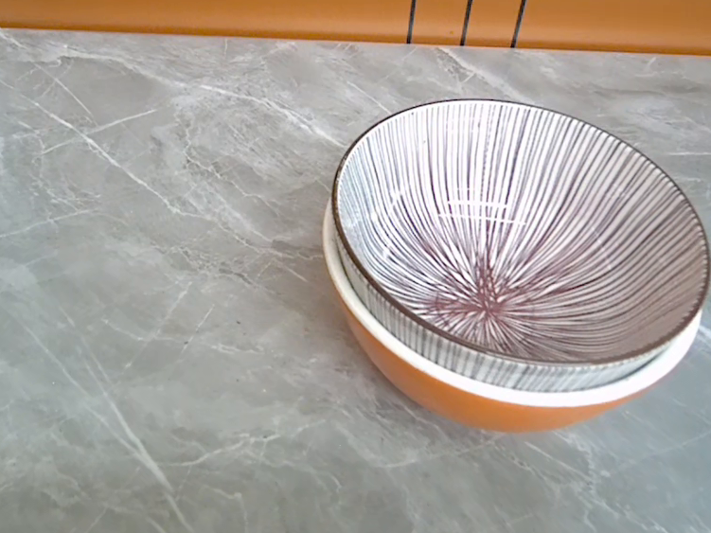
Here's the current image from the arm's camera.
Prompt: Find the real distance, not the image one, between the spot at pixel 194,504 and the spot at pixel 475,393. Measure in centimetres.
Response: ~9.8 centimetres

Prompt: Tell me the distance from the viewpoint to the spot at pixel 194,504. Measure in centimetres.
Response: ~20.6 centimetres

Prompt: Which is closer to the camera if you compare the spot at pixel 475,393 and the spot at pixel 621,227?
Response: The spot at pixel 475,393

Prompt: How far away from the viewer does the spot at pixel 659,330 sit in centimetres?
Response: ~18.9 centimetres

